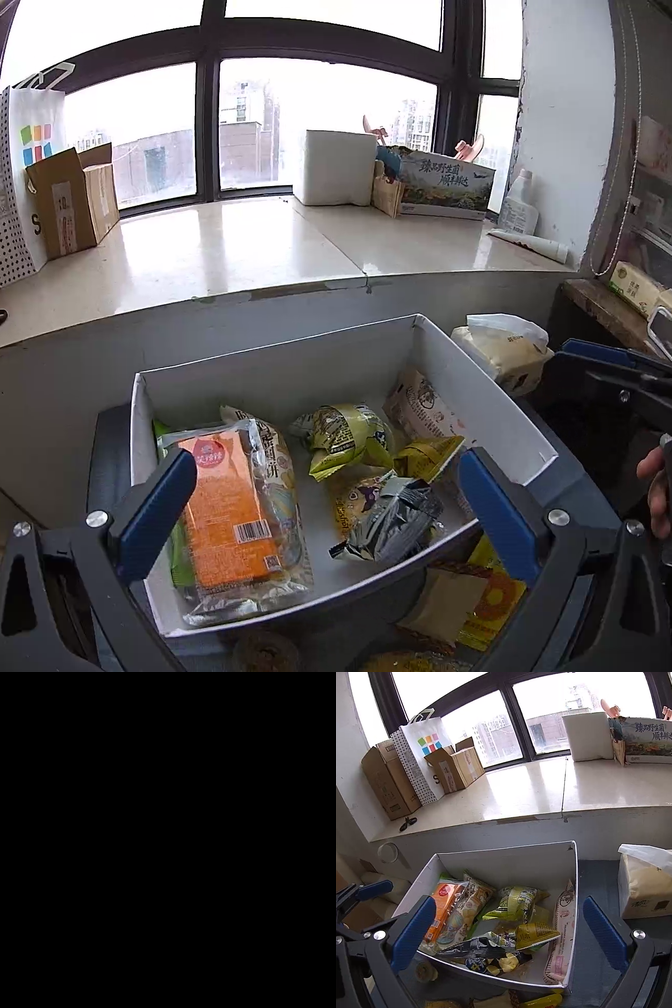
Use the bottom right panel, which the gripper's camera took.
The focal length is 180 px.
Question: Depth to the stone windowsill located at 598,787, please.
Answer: 14.1 inches

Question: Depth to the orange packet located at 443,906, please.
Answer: 11.2 inches

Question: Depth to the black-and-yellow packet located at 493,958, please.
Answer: 7.2 inches

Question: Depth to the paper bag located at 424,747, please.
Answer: 27.0 inches

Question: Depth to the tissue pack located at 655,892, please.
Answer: 6.8 inches

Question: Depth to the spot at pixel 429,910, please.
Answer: 3.9 inches

